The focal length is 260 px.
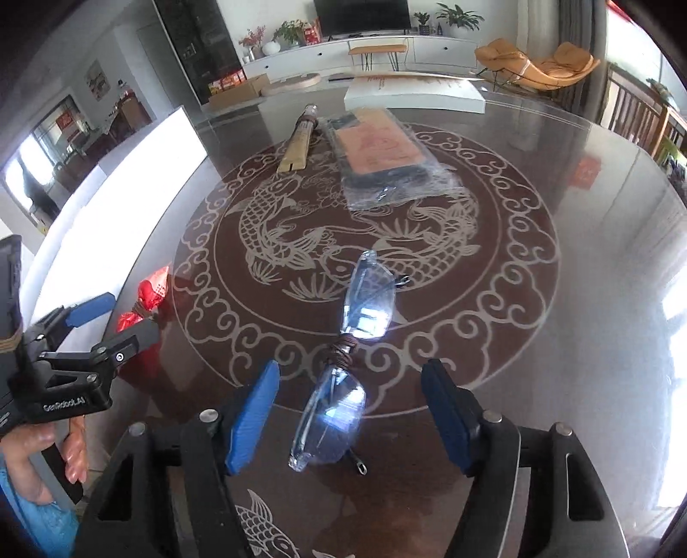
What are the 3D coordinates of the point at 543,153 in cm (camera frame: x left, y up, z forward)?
(-23.3, 16.9, 21.6)

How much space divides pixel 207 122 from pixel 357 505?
27.59 inches

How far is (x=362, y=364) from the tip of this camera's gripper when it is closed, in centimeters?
1.9

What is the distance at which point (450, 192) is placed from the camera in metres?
0.20

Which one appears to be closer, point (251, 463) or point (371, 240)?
point (251, 463)

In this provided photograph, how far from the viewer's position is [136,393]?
16.0cm

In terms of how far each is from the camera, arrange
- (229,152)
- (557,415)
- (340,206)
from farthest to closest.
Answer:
(229,152) > (340,206) > (557,415)

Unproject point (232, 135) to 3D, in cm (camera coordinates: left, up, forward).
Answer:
(19.1, 26.7, 35.4)

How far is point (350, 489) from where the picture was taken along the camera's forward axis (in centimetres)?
11.3

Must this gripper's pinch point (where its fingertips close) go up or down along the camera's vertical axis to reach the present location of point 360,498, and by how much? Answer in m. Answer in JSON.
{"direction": "down", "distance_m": 0.071}

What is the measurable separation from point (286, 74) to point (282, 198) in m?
2.88

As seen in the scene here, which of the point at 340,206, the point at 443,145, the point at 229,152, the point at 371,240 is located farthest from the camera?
the point at 229,152

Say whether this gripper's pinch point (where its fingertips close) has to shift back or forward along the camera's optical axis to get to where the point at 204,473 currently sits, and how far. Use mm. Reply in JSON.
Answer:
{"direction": "back", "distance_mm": 80}

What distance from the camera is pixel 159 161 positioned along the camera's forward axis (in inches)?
10.02

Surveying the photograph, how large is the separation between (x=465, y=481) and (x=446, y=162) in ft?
0.85

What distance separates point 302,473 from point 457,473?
0.276ft

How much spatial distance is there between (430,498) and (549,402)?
0.09 m

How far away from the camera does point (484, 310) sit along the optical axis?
14.9 centimetres

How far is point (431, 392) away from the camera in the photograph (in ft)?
0.32

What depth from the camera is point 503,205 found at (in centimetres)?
18.5

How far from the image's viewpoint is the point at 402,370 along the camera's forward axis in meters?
0.14

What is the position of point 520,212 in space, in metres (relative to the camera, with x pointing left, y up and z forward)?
(-0.145, 0.070, 0.180)

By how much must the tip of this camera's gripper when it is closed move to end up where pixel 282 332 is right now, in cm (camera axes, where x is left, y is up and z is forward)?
(4.3, 1.3, 3.6)

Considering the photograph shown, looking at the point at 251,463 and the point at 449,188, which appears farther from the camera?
the point at 449,188

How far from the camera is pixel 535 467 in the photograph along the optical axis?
0.184 feet

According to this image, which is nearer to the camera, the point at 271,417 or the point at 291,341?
the point at 271,417

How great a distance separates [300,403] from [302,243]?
0.12 metres
